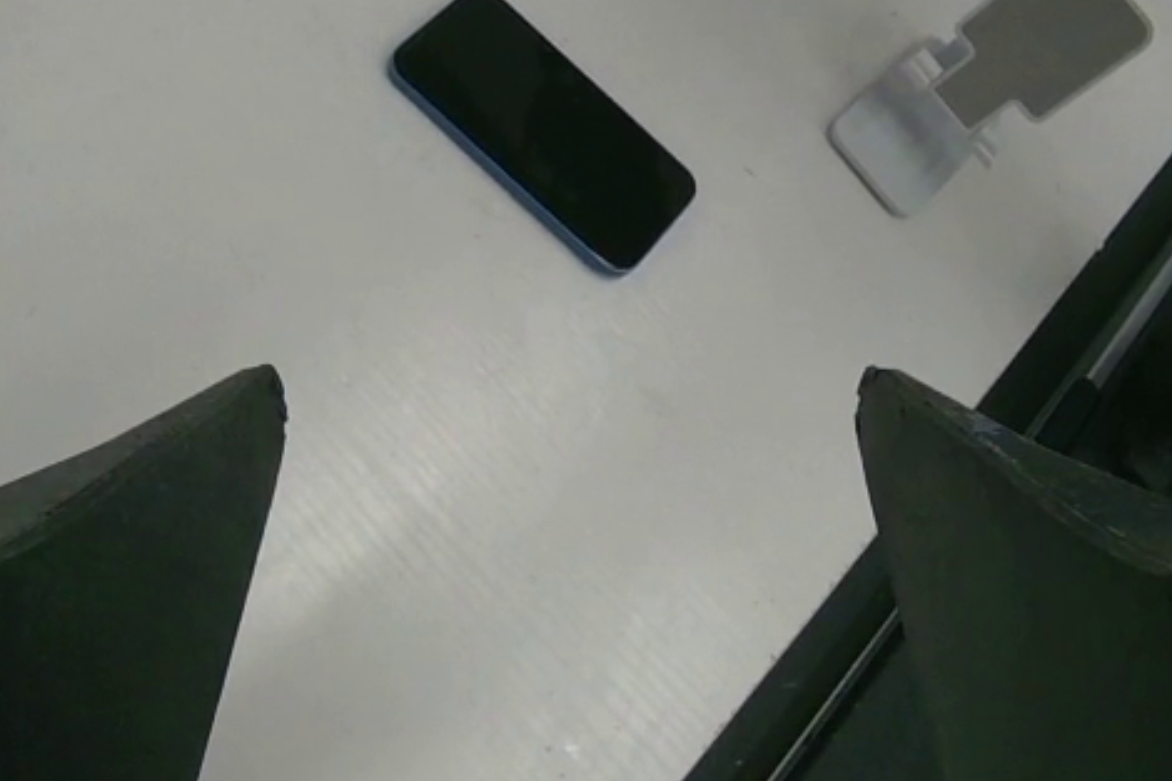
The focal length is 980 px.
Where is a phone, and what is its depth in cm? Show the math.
Location: (509, 98)
Edges: (429, 23), (661, 236)
Size in pixels = sqrt((661 - 429)^2 + (236 - 23)^2) = 315 px
True size: about 14.4 cm
Depth = focal length * true size / size in pixels = 980 * 14.4 / 315 = 44.8 cm
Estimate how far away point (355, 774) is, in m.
0.353
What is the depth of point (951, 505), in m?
0.111
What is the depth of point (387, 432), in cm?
39.3
